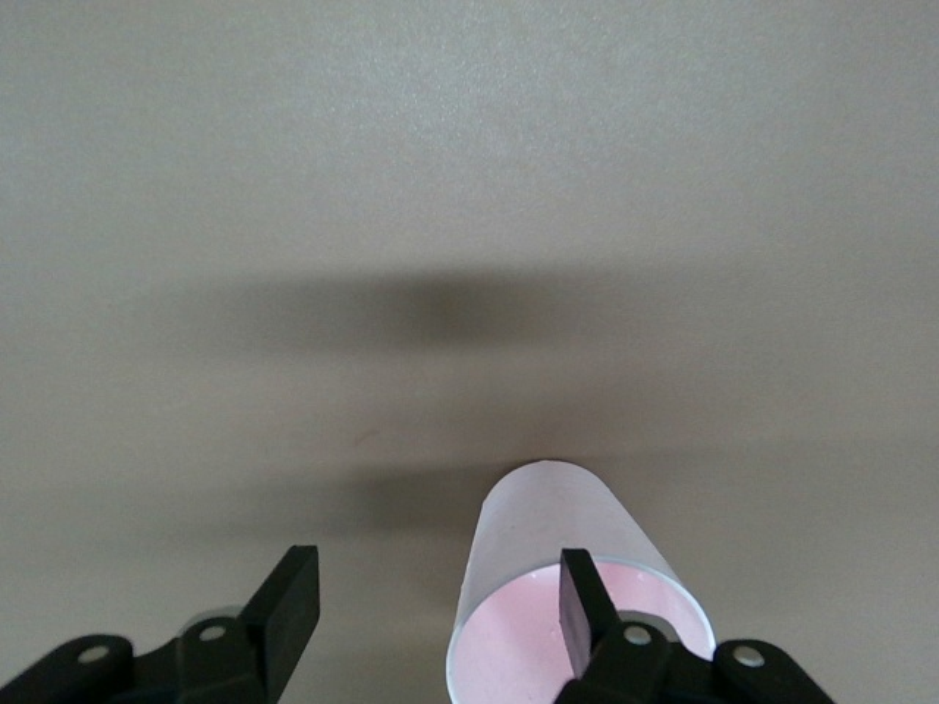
### Up-down offset from the TCP line to the cup near [546, 547], per the wrist camera?
It's 1.0 cm up.

### need to line the fingers up with the cup near [546, 547], which way, left or right?
From what I can see, right.

### what depth is the cup near [546, 547] at
Somewhere near 15.9 cm.

